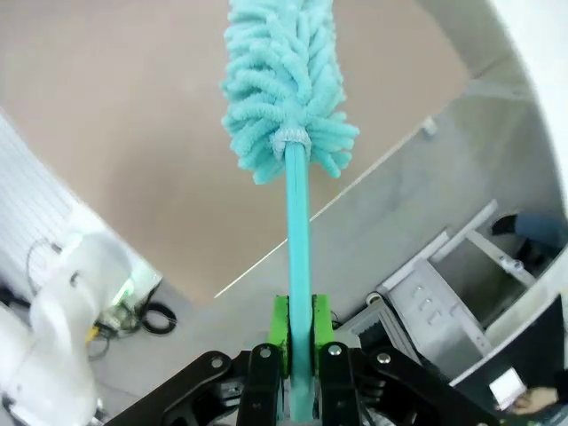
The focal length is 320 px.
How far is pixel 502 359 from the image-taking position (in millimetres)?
806

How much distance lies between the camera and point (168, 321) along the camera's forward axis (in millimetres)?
1566

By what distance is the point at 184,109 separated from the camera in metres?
0.409

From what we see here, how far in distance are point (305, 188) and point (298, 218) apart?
0.045 ft

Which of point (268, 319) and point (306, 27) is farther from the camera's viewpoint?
point (268, 319)

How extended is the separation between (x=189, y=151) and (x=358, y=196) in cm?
105.9

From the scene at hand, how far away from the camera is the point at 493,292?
5.365ft

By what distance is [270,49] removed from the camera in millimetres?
140

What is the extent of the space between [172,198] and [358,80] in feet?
1.039

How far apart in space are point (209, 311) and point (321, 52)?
5.177 ft

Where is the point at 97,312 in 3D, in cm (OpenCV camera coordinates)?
(-32.8, 16.4, 48.4)

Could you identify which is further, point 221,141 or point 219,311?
point 219,311

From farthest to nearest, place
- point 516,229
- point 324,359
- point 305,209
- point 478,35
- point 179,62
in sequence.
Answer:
1. point 516,229
2. point 478,35
3. point 179,62
4. point 305,209
5. point 324,359

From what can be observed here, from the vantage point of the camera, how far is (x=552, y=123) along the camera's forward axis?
44.6 cm

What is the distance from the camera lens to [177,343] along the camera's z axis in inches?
64.73

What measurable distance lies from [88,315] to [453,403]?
545 millimetres

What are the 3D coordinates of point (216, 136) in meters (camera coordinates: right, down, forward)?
(-0.092, -0.116, 0.426)

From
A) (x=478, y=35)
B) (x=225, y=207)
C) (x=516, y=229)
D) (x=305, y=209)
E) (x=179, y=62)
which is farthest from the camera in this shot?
(x=516, y=229)

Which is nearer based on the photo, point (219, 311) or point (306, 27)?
point (306, 27)

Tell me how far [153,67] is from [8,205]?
54.8 cm

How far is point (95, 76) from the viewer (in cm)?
37.7

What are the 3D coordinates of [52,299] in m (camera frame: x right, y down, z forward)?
(-0.364, 0.126, 0.405)

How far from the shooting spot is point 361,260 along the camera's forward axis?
59.12 inches
